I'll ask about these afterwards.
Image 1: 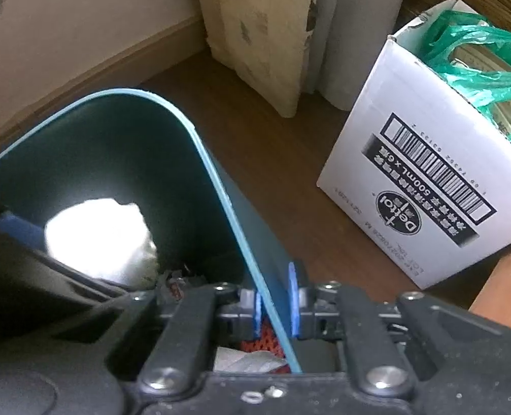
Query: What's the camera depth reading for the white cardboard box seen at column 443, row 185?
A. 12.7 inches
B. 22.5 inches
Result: A
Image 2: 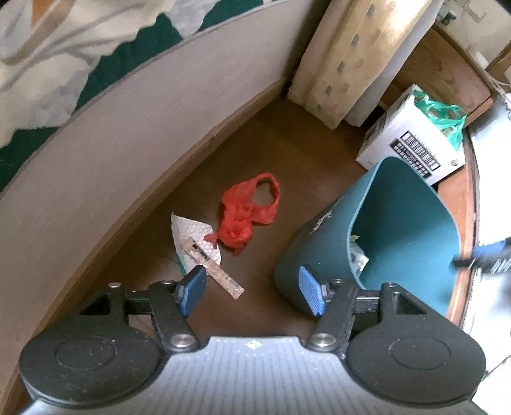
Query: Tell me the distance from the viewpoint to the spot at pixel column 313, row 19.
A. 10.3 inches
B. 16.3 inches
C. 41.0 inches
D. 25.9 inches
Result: B
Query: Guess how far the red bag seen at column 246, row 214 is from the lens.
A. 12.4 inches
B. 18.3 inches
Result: B
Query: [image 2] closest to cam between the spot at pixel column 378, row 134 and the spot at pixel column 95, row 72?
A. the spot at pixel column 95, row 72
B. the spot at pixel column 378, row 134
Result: A
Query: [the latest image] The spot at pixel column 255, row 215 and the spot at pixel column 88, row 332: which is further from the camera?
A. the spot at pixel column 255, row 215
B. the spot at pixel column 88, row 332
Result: A
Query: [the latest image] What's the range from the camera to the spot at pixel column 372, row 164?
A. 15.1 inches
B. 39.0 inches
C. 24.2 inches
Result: C
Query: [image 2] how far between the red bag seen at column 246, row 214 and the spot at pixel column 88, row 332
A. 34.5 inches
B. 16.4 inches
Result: B
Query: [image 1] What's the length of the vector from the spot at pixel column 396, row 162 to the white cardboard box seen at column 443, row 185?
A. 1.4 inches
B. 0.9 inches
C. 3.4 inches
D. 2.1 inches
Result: D
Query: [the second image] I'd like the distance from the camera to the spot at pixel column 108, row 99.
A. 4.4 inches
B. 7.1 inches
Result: B
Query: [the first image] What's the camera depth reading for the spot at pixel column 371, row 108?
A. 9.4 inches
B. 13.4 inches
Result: B
